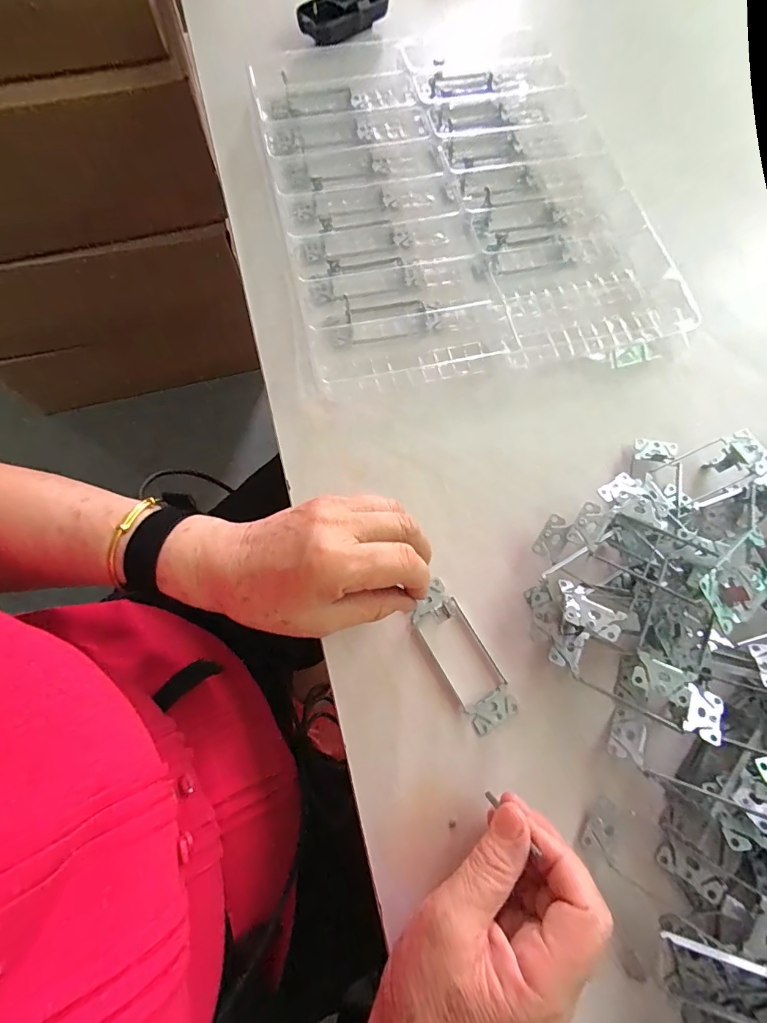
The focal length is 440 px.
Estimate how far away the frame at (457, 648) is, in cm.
31.1
